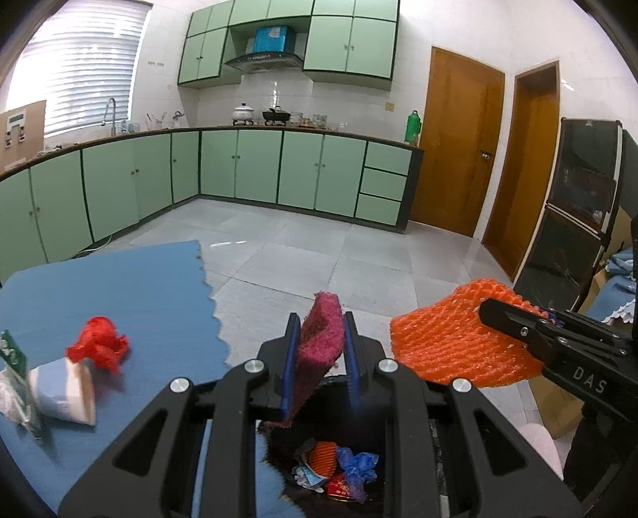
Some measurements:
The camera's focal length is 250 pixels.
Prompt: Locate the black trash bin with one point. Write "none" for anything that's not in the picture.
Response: (279, 446)

